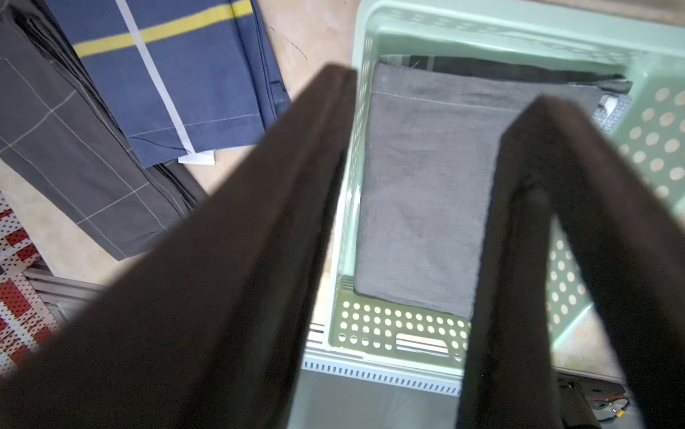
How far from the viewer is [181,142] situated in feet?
0.887

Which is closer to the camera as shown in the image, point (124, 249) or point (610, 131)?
point (610, 131)

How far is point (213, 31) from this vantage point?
0.224 m

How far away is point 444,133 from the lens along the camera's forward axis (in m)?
0.230

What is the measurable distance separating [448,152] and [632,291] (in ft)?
0.677

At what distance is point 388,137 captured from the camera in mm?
237

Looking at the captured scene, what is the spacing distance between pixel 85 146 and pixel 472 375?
403mm

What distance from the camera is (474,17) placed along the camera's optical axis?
0.162 meters

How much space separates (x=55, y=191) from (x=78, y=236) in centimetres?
5.9

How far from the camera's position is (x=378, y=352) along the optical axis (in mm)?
287

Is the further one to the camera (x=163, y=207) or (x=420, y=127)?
(x=163, y=207)

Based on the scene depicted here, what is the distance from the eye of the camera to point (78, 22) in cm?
22.4

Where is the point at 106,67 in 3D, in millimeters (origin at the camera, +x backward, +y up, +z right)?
(-239, 130, -222)

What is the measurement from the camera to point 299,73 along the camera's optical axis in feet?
0.801

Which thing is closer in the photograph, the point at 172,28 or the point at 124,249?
the point at 172,28

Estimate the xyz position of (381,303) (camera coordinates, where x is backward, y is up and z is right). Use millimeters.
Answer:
(-294, -96, 45)

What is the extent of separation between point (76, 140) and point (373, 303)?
1.219 feet

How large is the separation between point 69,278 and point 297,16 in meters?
0.368

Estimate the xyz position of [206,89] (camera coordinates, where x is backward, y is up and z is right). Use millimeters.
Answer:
(-245, 114, -132)

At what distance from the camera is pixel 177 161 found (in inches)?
11.47

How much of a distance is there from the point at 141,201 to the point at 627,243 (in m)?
0.384
